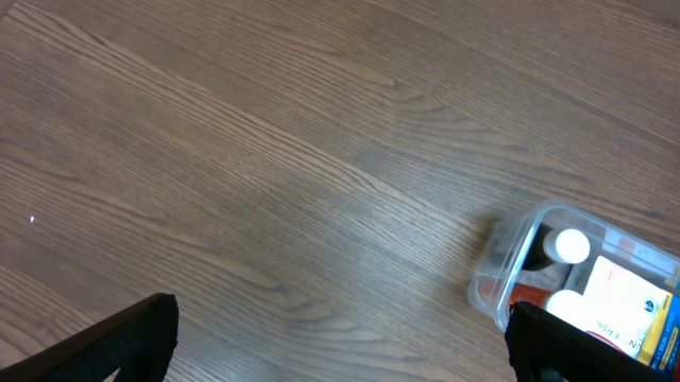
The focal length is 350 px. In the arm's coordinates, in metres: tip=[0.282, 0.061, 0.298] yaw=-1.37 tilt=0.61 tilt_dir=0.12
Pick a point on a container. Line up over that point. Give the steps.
Container: at (633, 254)
Where the gripper would land: (323, 261)
Offset right in the image: about 0.306 m
Offset up in the image: about 0.013 m
Image right, in the arm's axes = (cos(yaw), sin(yaw)) = (cos(-1.37), sin(-1.37)) = (0.199, -0.980)
Image up, in the arm's axes = (-sin(yaw), cos(yaw)) = (0.980, 0.199)
Move = offset right * image right + offset up * image up = 0.306 * (0.199, -0.980) + 0.013 * (0.980, 0.199) = (0.074, -0.297) m
New position = tip + move = (0.282, 0.061) + (0.074, -0.297) = (0.356, -0.236) m
Distance to move = sqrt(0.074^2 + (-0.297)^2) = 0.306 m
Lined up before moving (within 0.02 m)? 0.306 >= 0.02, so no
